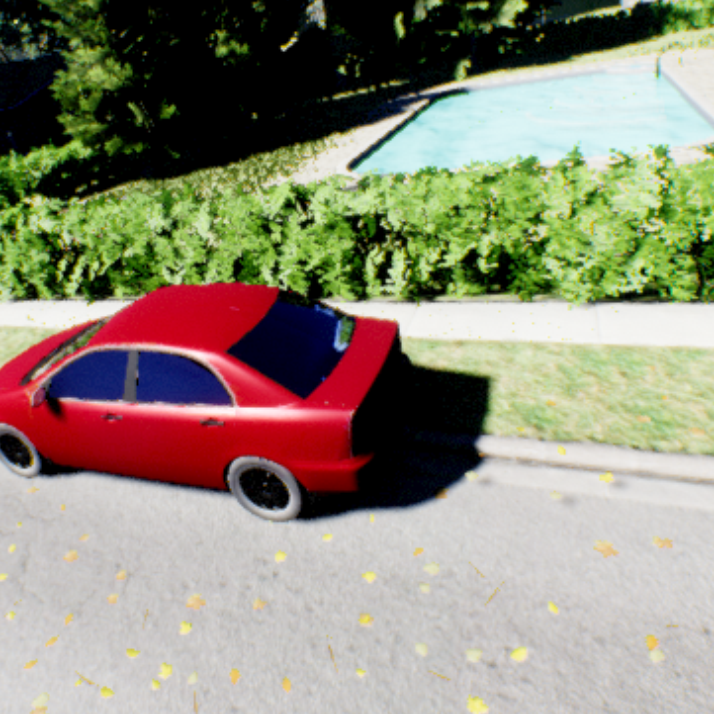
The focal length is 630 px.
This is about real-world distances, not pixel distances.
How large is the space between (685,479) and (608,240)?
329 centimetres

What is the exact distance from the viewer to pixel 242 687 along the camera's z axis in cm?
444

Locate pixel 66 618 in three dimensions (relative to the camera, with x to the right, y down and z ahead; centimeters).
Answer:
(-232, 204, 501)

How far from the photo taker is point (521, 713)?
423cm

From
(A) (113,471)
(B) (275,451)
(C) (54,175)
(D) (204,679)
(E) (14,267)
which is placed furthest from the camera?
(C) (54,175)

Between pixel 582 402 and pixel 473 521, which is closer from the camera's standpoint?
pixel 473 521

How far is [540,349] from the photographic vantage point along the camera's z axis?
7.76 metres

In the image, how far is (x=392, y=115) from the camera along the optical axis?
92.3 feet

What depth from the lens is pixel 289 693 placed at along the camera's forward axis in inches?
173

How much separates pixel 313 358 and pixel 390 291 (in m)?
4.48

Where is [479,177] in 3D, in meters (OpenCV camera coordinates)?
(1.64, -2.53, 8.87)

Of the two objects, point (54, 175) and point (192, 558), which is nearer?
point (192, 558)

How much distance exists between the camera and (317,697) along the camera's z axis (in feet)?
14.3

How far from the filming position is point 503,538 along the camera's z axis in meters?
5.43

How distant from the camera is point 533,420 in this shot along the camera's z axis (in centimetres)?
656

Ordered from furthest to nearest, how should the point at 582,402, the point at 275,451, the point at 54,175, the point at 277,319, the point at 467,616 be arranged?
the point at 54,175 → the point at 582,402 → the point at 277,319 → the point at 275,451 → the point at 467,616

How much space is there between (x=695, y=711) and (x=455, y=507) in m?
2.02

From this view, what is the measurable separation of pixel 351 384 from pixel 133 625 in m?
2.50

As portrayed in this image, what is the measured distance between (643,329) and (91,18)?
2139cm

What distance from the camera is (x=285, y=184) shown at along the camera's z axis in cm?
937

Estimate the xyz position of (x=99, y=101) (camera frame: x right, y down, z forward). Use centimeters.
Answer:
(-931, -924, 2081)

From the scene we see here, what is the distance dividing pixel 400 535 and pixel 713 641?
2081mm

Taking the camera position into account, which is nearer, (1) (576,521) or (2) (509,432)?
(1) (576,521)
